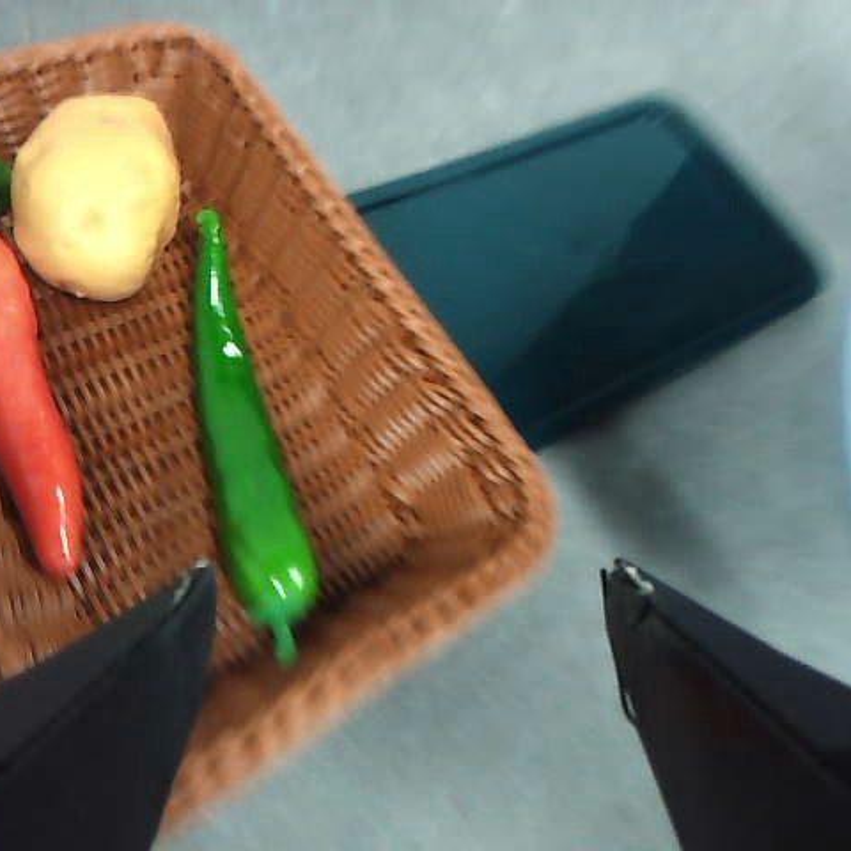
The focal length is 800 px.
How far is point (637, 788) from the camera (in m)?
0.325
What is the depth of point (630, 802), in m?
0.322
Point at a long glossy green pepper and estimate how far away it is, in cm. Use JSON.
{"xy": [245, 449], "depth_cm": 30.6}
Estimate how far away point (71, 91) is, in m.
0.351
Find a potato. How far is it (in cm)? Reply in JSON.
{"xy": [96, 194], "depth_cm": 31.1}
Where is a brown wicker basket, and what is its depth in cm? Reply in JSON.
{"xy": [419, 445], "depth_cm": 33.0}
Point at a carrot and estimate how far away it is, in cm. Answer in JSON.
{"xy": [2, 392], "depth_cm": 29.4}
